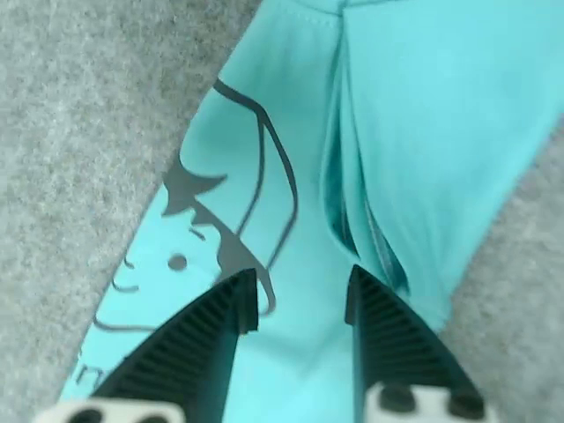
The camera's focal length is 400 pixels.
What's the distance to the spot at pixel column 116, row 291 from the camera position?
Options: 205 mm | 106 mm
205 mm
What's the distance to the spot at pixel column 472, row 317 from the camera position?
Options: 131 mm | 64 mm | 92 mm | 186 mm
186 mm
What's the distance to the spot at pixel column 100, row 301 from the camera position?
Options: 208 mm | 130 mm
208 mm
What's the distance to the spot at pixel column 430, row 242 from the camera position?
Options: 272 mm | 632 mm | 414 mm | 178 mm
178 mm
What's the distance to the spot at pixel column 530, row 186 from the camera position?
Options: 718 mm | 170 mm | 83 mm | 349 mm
170 mm
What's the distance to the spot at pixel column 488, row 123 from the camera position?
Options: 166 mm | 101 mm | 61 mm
166 mm
